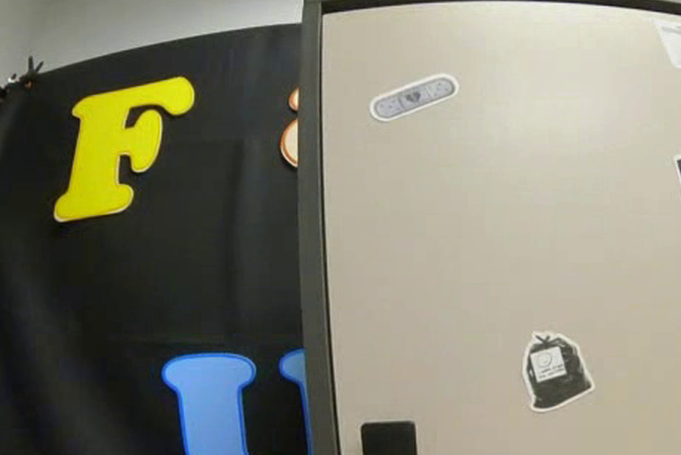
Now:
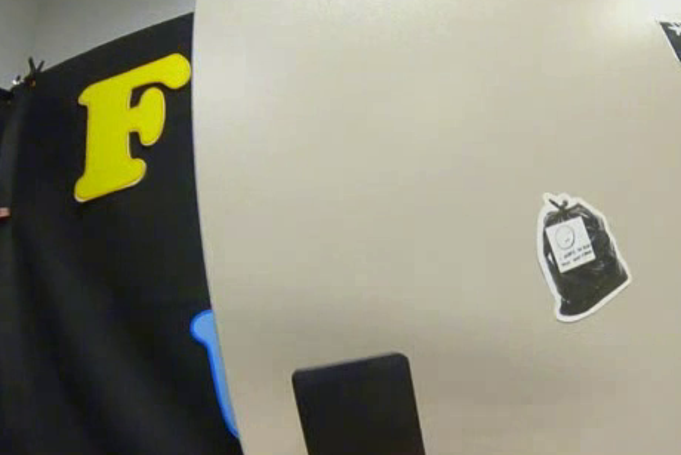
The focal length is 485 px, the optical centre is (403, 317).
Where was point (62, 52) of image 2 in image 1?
[63, 56]
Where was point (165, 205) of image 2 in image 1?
[149, 238]
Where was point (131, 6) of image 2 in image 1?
[141, 19]
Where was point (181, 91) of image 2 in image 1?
[182, 122]
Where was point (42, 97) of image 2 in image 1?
[35, 101]
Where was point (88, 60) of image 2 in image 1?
[89, 69]
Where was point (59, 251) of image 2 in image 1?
[30, 270]
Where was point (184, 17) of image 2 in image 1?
[195, 38]
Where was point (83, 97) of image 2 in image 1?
[78, 108]
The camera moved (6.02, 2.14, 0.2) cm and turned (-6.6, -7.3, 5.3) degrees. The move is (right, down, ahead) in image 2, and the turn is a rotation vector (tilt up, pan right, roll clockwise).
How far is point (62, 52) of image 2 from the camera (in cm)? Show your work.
Same point in image 1: (63, 56)
Lens distortion: too large to triangulate
Depth by eye ~ 72.6 cm
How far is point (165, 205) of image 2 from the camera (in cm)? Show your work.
Same point in image 1: (149, 238)
Lens distortion: too large to triangulate
Depth by eye ~ 72.1 cm
